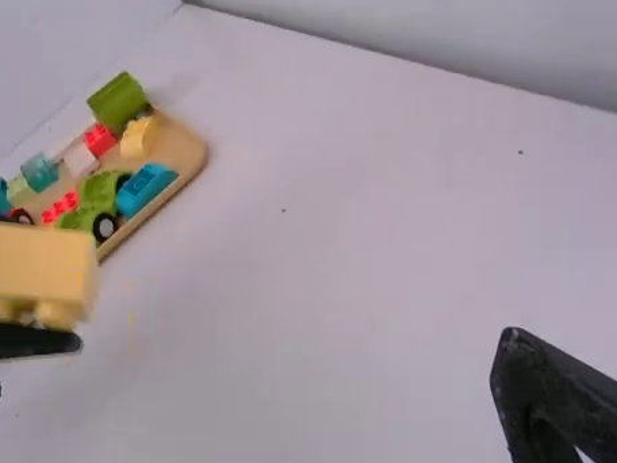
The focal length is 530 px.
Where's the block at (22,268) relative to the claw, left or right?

left

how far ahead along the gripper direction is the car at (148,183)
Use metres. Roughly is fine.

about 0.38 metres

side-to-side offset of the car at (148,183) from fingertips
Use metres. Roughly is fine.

left 0.09 metres

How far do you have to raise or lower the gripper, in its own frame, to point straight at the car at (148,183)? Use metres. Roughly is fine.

down 0.16 metres

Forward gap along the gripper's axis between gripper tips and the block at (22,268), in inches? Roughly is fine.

about 2 inches

